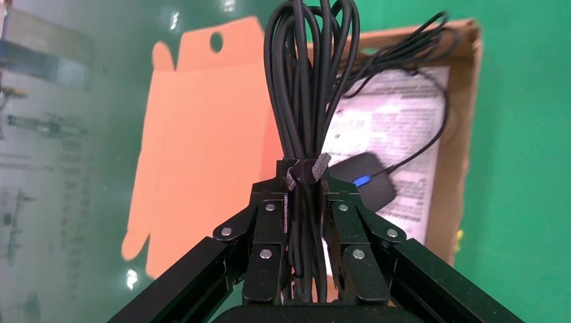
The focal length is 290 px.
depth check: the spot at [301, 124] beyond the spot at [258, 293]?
Yes
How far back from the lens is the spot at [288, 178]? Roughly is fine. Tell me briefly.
Around 14 cm.
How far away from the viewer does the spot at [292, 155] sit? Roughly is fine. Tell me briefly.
Roughly 15 cm from the viewpoint.
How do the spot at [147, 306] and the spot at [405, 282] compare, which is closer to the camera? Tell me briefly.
That would be the spot at [147, 306].
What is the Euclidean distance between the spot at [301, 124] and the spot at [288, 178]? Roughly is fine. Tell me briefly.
Around 3 cm.
